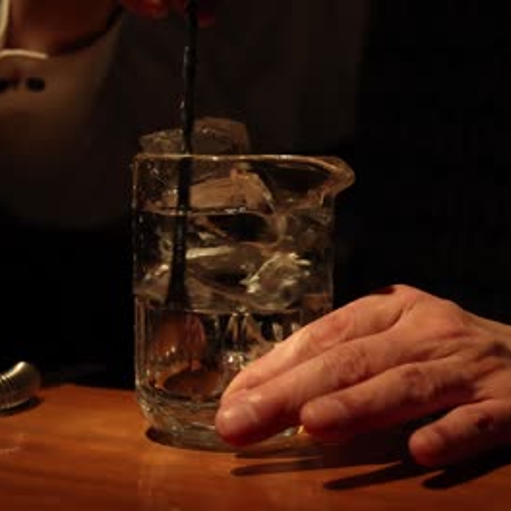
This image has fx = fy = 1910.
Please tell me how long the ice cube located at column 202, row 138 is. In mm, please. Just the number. 52
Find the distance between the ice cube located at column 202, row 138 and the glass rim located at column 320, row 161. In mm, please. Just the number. 76
